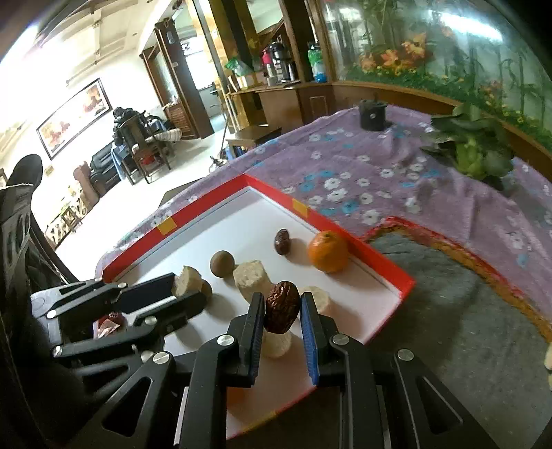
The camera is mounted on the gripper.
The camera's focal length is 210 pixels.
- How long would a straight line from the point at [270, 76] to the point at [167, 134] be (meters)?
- ~1.845 meters.
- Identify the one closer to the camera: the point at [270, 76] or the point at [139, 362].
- The point at [139, 362].
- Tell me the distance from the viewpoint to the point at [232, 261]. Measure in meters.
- ~0.192 meters.
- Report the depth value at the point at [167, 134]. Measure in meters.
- ~2.360 meters.
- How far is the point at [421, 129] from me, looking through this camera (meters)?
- ~0.348 meters.
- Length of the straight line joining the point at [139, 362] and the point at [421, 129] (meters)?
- ~0.573 meters.
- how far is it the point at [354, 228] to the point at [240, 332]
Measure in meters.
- ~0.166 meters.
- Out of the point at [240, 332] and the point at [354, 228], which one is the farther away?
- The point at [354, 228].
